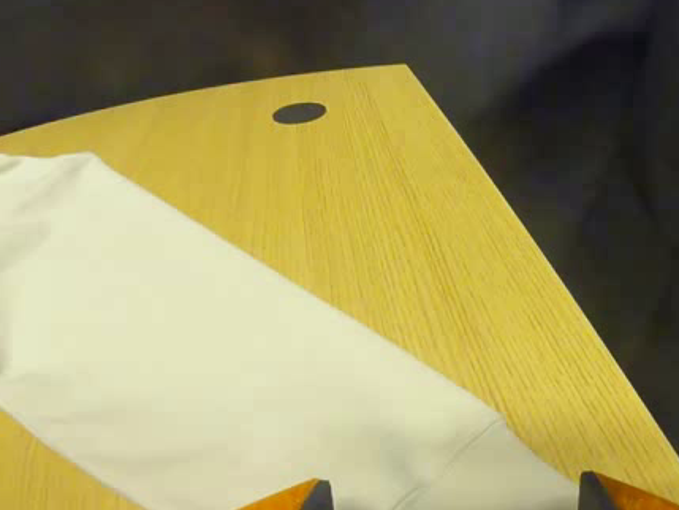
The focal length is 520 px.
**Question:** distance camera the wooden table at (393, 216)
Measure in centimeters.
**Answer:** 31.4

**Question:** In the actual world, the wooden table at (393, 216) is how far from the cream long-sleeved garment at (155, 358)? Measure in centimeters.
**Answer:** 16.9

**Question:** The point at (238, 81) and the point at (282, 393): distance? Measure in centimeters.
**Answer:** 52.2

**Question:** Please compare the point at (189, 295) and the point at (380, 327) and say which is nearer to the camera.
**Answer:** point at (380, 327)

